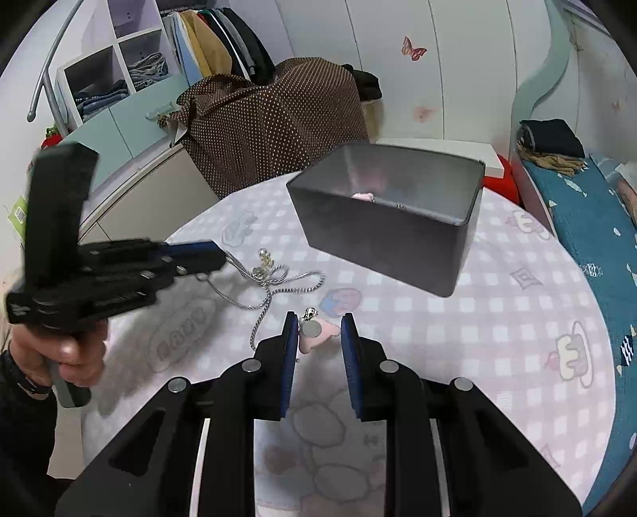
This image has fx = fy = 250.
Let me check the distance from the dark metal box located at (378, 242) to the pink charm located at (319, 336).
around 7.8 centimeters

camera to pixel (389, 87) distance pls
around 97.7 centimeters

How far does the brown dotted cover located at (274, 119) sit from the pink checked tablecloth located at (497, 318)?
around 64.1 centimeters

